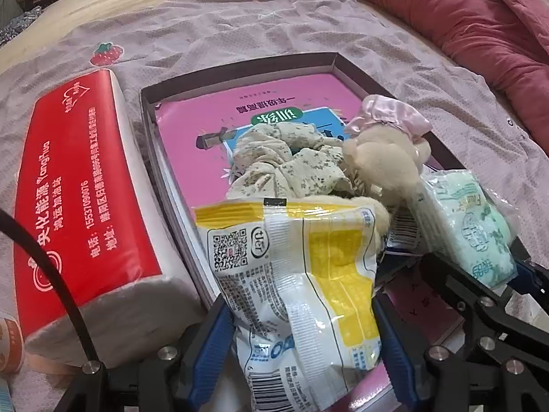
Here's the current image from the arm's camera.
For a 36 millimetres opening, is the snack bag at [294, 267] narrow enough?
No
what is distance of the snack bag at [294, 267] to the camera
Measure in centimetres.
10.7
